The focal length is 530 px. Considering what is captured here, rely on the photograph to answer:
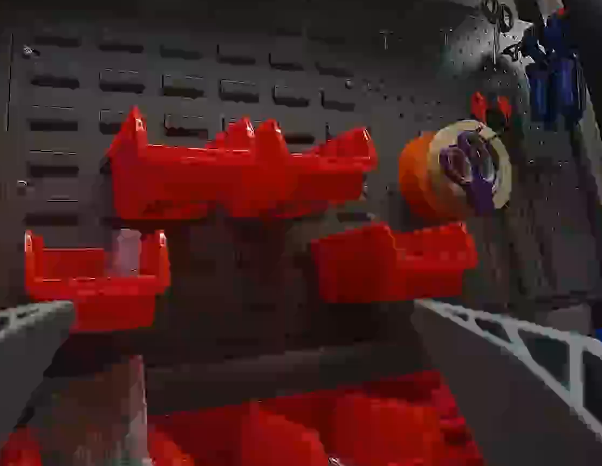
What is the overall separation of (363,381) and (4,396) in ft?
1.96

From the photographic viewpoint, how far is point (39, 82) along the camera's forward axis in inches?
20.32

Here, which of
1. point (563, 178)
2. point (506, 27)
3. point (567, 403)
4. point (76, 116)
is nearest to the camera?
point (567, 403)

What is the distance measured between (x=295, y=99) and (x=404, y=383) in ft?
1.21

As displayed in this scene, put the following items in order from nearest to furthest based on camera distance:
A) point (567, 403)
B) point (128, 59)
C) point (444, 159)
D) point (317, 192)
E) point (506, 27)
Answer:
point (567, 403) < point (317, 192) < point (128, 59) < point (444, 159) < point (506, 27)

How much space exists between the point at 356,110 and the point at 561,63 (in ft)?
1.19

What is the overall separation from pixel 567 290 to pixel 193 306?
61.5 cm

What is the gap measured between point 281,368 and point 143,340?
16.2 centimetres

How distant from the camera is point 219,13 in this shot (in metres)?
0.64

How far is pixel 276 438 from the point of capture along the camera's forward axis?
0.44 m

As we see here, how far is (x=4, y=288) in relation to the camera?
0.47m

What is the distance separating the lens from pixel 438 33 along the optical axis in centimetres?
83.3

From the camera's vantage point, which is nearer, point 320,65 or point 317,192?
point 317,192

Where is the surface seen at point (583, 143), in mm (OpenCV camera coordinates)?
(520, -158, 957)

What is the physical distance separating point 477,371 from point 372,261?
1.446 ft

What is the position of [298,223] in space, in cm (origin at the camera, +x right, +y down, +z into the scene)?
(0.0, -0.9, 64.2)

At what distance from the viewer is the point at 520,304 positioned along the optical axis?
2.629 ft

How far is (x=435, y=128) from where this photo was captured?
2.578 ft

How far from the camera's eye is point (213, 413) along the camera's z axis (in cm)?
50.6

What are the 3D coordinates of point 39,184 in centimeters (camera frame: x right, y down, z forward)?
(-26.4, -4.5, 50.2)

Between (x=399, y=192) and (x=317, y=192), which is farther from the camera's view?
(x=399, y=192)

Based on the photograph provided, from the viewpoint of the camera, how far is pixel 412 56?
0.79 meters
